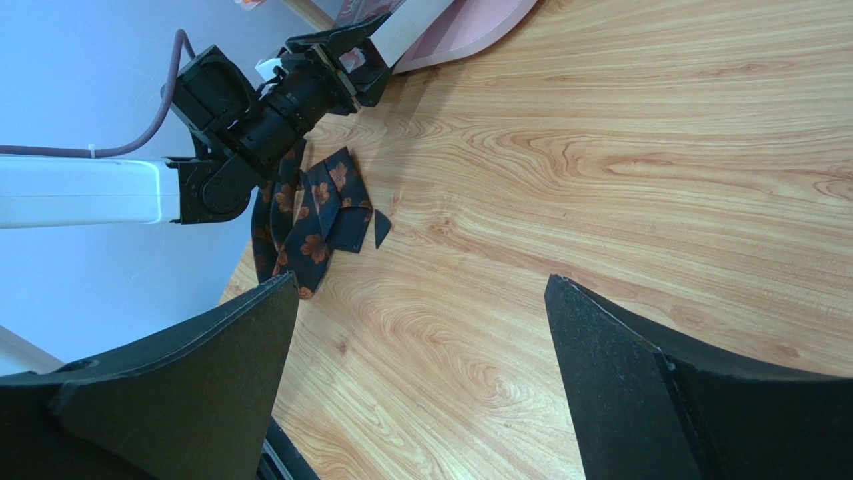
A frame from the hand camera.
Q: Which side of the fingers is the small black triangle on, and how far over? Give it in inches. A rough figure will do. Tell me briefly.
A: 2 inches left, roughly.
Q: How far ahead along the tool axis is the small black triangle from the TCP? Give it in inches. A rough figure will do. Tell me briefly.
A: 10 inches or so.
